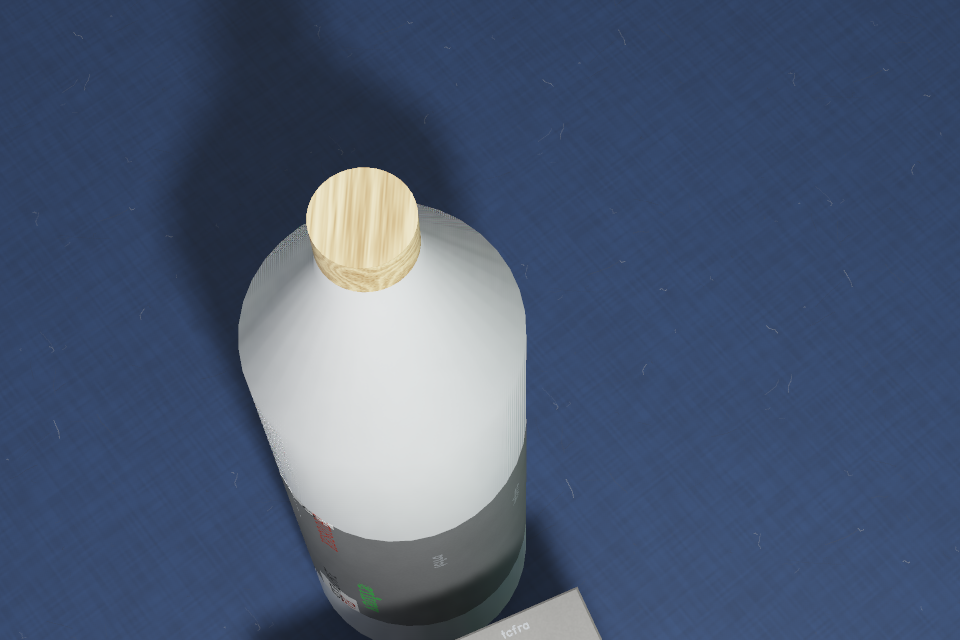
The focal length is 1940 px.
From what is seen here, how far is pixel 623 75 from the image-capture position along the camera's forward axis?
2.921 feet

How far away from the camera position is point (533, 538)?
2.643 ft

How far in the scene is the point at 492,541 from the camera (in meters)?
0.69

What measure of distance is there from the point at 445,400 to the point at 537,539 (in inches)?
9.93

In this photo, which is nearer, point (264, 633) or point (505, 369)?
point (505, 369)

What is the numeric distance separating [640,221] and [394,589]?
0.774 ft

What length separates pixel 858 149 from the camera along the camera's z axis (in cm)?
87.3

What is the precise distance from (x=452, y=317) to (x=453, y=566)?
16.0cm

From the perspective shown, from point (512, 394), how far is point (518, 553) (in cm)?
18.3

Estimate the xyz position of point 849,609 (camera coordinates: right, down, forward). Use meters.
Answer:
(0.151, 0.118, 0.791)

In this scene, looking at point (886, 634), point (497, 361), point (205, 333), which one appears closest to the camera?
point (497, 361)

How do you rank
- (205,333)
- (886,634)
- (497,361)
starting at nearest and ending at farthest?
(497,361), (886,634), (205,333)

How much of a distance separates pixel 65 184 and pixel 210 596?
205 millimetres

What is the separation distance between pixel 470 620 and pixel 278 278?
24.5 centimetres

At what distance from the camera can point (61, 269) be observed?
858 millimetres

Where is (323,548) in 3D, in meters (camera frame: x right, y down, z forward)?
(-0.056, 0.081, 0.690)

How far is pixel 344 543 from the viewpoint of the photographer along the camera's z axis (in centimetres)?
66.2

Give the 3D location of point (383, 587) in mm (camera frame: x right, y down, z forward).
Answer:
(-35, 97, 702)

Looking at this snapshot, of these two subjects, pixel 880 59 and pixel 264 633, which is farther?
pixel 880 59

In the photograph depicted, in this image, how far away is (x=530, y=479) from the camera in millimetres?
816

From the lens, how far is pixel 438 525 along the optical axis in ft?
2.09

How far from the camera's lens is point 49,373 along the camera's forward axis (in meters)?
0.84
